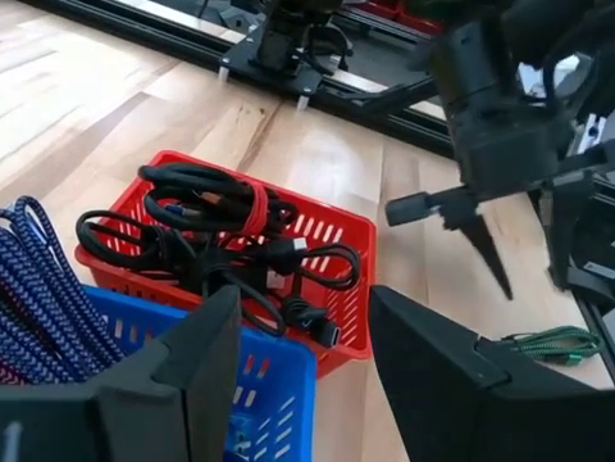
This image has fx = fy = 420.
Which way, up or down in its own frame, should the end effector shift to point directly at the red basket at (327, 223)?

down

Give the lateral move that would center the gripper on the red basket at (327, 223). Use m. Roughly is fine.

right by 0.03 meters

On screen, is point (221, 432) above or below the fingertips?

below

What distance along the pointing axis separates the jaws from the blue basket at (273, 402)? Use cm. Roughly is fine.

6 centimeters

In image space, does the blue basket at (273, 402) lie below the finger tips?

yes

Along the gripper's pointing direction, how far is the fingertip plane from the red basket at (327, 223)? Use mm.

172 millimeters

